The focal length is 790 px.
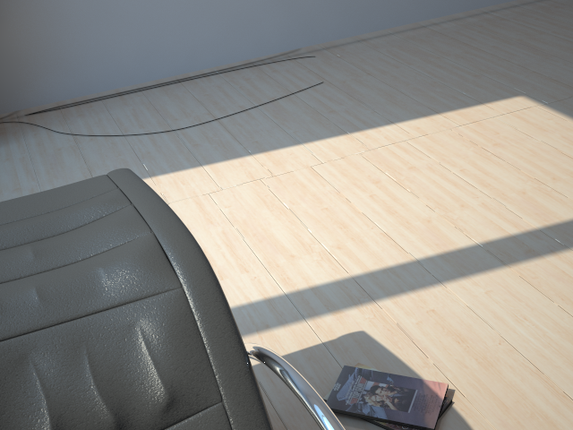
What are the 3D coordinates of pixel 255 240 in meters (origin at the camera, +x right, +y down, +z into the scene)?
(-0.12, 0.10, 3.14)

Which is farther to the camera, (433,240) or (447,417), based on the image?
(433,240)

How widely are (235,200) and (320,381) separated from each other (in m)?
1.27

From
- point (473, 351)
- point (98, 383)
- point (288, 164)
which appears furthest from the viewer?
point (288, 164)

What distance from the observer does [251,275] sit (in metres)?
2.91

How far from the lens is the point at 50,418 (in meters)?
1.49

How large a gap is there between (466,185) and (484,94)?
1075mm

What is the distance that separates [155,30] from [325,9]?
112 centimetres

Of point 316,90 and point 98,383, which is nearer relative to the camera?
point 98,383

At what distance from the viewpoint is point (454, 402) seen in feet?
7.34

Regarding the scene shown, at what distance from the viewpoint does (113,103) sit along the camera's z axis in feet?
15.5

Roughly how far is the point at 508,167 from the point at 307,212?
921 mm

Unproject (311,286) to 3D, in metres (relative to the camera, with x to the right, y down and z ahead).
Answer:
(0.09, 0.25, 2.82)

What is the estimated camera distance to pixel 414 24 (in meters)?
5.45

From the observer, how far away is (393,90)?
445 centimetres

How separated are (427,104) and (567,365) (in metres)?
2.16

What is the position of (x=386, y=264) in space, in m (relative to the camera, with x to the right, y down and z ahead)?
(0.36, 0.18, 2.90)

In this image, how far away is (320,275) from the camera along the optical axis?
2.87 m

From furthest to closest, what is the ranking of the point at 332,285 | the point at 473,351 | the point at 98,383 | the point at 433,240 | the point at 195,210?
the point at 195,210 → the point at 433,240 → the point at 332,285 → the point at 473,351 → the point at 98,383

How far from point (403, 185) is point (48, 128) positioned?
2141 millimetres

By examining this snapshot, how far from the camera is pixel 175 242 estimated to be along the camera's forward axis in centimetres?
175

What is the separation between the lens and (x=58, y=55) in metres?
4.61

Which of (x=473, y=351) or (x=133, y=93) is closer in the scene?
(x=473, y=351)
